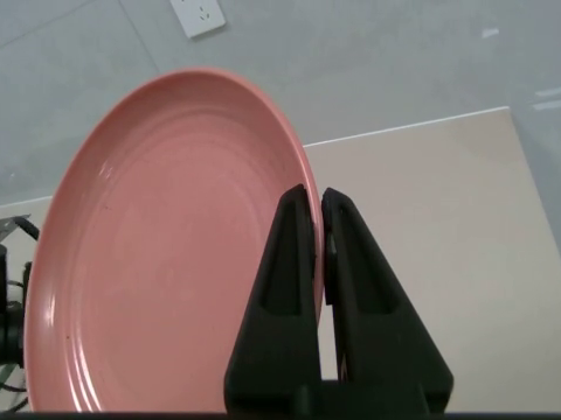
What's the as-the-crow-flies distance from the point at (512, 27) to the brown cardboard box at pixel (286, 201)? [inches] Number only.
not visible

More than 1.9 in between the camera and the point at (361, 350)?
yep

How far back from the lens is the plate at pixel (161, 244)? [inches] Number only.
6.6

